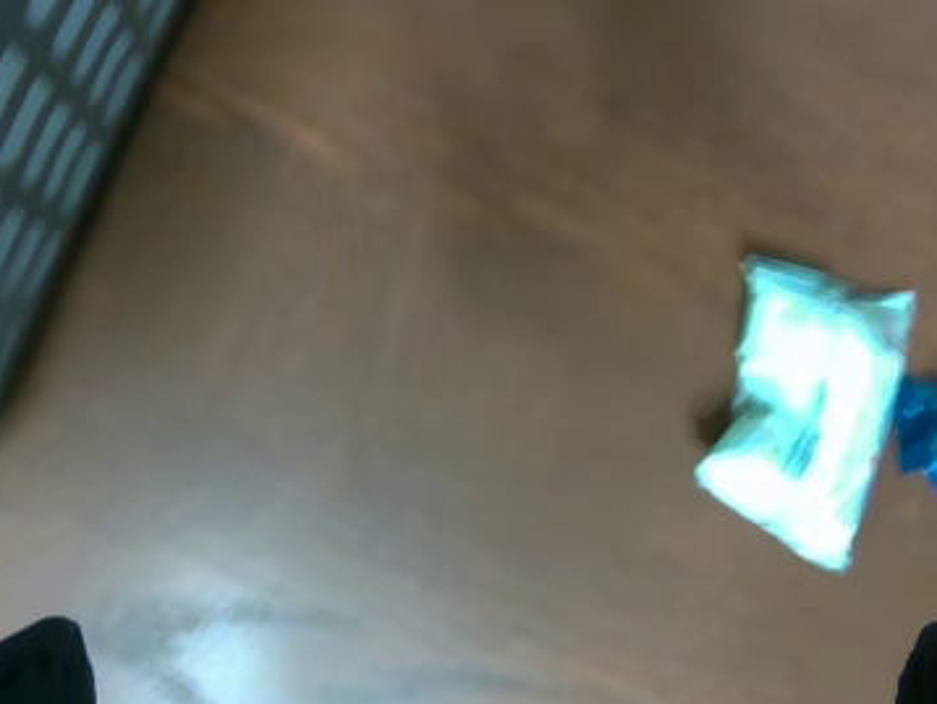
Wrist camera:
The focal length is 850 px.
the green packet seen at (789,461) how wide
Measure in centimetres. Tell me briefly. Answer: For the green packet seen at (789,461), the width is 6.1 centimetres.
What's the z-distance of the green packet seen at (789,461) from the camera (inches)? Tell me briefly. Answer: The estimated depth of the green packet seen at (789,461) from the camera is 13.8 inches.
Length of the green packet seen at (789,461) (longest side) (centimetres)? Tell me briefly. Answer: At full length, the green packet seen at (789,461) measures close to 11.9 centimetres.
